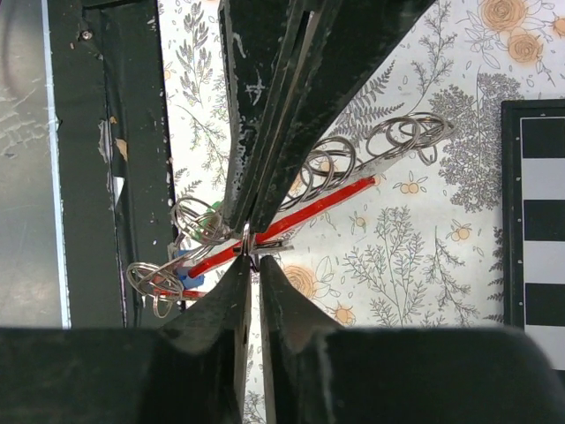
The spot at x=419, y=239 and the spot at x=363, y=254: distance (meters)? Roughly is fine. 0.05 m
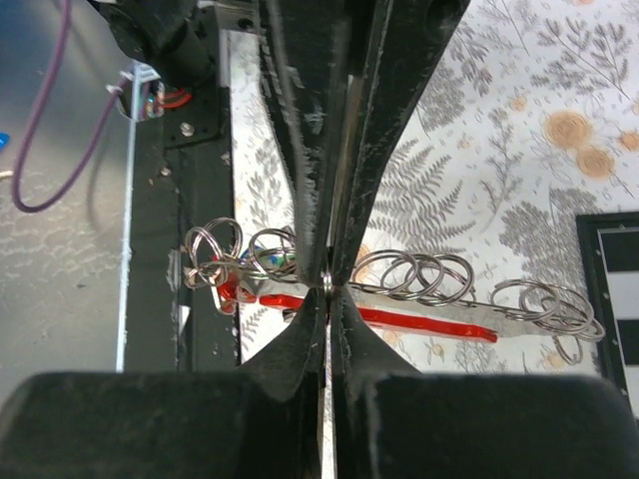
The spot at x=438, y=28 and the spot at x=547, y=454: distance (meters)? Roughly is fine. 0.10 m
